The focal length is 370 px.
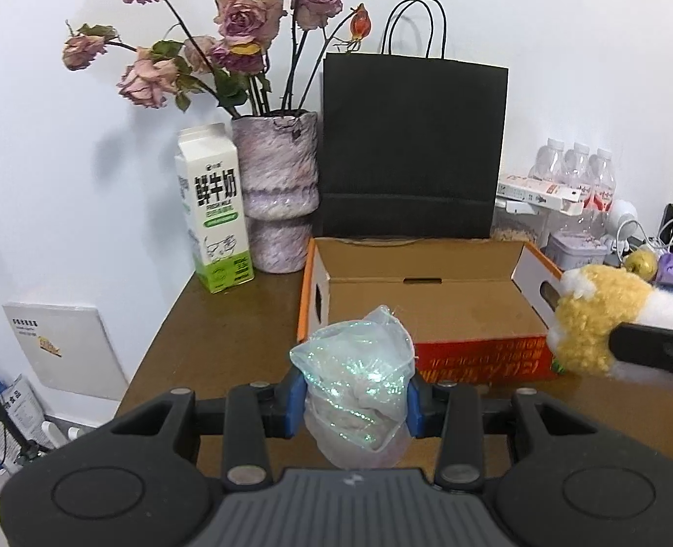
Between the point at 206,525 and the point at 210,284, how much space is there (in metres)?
0.485

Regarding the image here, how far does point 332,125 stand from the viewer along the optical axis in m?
0.460

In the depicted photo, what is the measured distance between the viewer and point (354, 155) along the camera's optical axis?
0.478 meters

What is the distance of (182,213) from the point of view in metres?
0.629

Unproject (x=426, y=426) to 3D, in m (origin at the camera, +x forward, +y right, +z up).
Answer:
(0.100, 0.027, -0.046)

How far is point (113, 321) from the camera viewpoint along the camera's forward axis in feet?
2.475

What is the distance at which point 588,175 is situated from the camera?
55.1 centimetres

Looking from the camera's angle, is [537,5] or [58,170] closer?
[537,5]

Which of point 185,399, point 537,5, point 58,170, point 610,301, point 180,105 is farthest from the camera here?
point 58,170

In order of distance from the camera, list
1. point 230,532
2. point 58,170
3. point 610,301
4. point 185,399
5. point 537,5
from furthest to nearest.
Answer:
1. point 58,170
2. point 537,5
3. point 610,301
4. point 185,399
5. point 230,532

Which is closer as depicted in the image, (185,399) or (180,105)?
(185,399)

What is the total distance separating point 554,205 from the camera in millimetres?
464

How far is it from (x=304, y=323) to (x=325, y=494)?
0.275m

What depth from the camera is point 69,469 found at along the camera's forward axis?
4.9cm

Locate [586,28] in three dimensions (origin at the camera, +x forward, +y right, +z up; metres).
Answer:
(0.434, 0.450, 0.456)

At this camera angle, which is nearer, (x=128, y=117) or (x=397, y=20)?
(x=397, y=20)

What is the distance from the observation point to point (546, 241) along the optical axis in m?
0.578

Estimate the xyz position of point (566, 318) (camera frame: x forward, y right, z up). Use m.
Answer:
(0.153, 0.113, -0.022)

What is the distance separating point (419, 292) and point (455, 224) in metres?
0.114

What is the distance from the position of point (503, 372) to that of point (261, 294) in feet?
1.095

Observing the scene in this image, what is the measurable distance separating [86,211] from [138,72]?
452mm

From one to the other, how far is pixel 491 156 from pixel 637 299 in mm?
381

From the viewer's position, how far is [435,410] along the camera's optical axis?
0.331ft
